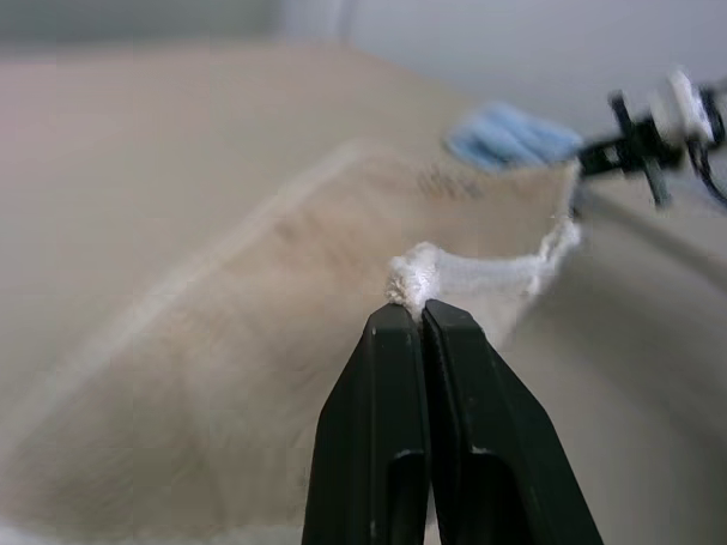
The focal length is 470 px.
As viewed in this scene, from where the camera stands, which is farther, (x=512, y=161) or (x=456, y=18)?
(x=456, y=18)

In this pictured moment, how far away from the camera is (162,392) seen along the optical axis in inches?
8.27

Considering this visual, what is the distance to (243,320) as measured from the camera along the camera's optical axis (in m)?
0.26

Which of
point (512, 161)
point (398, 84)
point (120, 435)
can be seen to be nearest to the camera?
point (120, 435)

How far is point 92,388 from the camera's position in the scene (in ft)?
0.66

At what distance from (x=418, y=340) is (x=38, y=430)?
0.591 feet

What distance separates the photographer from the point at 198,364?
227mm

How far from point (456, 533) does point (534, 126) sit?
636mm

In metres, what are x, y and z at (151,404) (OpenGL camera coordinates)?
(-0.093, -0.058, -0.204)

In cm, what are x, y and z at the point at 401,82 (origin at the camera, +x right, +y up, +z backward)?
(6.7, 33.2, -82.3)

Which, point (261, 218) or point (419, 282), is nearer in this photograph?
point (419, 282)

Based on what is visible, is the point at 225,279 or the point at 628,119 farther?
the point at 628,119

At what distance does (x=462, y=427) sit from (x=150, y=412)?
0.589ft

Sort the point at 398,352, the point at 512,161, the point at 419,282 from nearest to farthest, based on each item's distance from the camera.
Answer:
the point at 398,352, the point at 419,282, the point at 512,161

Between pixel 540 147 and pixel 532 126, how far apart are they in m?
0.08

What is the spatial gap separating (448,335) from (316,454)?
2.7 centimetres

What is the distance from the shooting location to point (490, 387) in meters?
0.07

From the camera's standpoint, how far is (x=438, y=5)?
2.692 ft

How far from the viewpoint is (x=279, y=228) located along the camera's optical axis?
0.33 m

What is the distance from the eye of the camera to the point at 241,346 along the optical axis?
0.796 feet

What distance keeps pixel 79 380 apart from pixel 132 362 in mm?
22

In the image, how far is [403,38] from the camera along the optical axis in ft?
2.76

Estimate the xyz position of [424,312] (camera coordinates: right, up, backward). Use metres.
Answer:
(0.011, -0.007, -0.088)
